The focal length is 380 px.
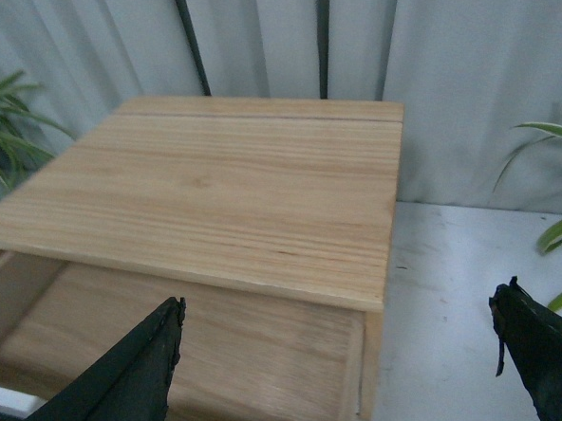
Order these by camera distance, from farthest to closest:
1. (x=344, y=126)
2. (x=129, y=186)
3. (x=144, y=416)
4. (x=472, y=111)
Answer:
(x=472, y=111) → (x=344, y=126) → (x=129, y=186) → (x=144, y=416)

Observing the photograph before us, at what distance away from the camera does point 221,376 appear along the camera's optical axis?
294mm

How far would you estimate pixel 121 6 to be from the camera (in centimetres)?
44.3

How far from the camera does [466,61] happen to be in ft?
1.333

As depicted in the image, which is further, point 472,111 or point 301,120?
point 472,111

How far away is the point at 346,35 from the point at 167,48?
0.223 meters

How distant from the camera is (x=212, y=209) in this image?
289mm

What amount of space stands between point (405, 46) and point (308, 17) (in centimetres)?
11.0

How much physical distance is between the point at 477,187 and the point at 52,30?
61.7 cm

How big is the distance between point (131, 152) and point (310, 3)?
0.767ft

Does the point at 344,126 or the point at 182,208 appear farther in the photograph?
the point at 344,126

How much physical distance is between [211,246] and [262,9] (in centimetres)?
27.6

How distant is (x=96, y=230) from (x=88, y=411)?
9.64 inches

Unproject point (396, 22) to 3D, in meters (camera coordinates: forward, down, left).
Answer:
(0.384, -0.193, -0.118)

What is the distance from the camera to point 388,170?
307 mm

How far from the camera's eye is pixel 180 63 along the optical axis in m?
0.485

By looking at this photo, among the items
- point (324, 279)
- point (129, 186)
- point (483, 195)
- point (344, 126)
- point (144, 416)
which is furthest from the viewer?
point (483, 195)

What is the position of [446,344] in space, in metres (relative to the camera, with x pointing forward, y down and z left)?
(0.414, 0.150, -0.185)

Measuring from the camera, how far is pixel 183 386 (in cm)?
29.1

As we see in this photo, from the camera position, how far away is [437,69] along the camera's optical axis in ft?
1.376

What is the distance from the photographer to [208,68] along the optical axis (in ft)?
1.557

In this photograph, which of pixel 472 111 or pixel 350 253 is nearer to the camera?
pixel 350 253

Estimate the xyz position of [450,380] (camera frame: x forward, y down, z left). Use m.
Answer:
(0.385, 0.178, -0.177)
